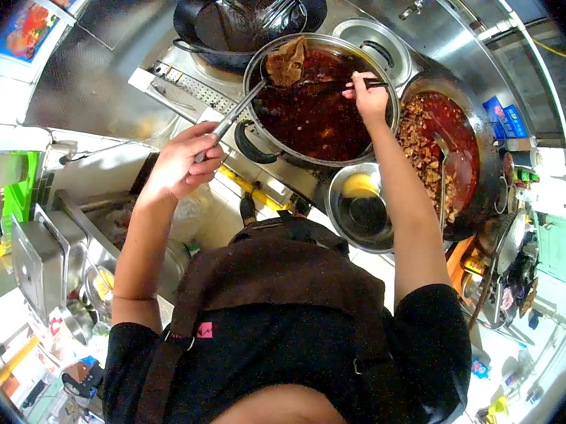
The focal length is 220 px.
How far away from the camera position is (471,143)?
50.8 cm

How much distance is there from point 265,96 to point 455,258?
2.852 ft

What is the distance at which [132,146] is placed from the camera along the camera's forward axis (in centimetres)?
90.4

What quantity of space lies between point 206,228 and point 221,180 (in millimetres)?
361

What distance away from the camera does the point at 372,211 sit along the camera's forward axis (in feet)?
1.986

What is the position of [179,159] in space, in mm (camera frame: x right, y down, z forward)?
(-129, -66, 243)

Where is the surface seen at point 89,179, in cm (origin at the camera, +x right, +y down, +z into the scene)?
(-93.9, -16.0, 72.8)

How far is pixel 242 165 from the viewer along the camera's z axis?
1317 millimetres

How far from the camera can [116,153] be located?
79.1 centimetres

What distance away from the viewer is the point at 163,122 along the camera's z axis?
109.0cm

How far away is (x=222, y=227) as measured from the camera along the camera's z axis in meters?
1.195

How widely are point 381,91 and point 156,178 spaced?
1.370ft

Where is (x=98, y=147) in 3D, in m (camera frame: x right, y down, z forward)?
(-0.775, -0.275, 0.633)

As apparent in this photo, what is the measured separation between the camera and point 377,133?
35.9 cm

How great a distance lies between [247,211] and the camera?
131.8cm
